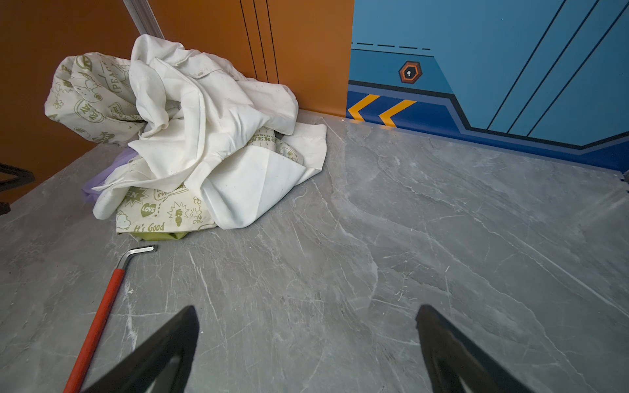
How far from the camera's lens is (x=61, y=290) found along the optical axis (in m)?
0.340

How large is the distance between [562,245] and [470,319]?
20.0 cm

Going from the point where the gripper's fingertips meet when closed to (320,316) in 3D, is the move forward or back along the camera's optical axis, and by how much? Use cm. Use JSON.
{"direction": "forward", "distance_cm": 20.1}

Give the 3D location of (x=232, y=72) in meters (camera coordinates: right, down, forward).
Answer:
(-0.177, -0.261, 0.522)

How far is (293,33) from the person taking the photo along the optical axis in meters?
0.521

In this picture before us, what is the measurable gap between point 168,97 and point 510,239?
24.84 inches

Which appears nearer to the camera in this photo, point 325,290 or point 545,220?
point 325,290

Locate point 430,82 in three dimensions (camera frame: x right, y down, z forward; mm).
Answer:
(266, -217, 473)

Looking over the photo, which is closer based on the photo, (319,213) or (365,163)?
(319,213)

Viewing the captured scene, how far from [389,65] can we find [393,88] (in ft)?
0.164

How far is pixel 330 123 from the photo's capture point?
0.566m

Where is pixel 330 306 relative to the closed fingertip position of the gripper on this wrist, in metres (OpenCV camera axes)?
(0.033, 0.099, 0.208)

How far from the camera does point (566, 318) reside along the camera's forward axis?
0.905 ft

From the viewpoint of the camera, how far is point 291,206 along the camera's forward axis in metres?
0.411

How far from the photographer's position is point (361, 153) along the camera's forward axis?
0.490 meters

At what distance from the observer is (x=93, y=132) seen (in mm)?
379

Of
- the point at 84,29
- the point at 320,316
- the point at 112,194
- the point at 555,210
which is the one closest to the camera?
the point at 320,316

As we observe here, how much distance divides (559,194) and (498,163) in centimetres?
10.0

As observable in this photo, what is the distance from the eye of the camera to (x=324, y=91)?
0.588m

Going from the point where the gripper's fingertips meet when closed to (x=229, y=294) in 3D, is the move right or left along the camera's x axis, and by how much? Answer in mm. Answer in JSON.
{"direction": "left", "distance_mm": 111}

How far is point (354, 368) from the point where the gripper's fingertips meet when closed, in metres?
0.228

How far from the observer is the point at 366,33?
461mm

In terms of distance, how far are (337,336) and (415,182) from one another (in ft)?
0.962

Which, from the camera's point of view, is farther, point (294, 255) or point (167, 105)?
point (167, 105)

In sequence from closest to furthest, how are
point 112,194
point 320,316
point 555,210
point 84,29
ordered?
point 320,316 < point 112,194 < point 555,210 < point 84,29

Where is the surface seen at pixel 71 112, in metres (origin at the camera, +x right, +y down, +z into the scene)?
(-0.366, -0.113, 0.341)

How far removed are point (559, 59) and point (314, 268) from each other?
0.525 m
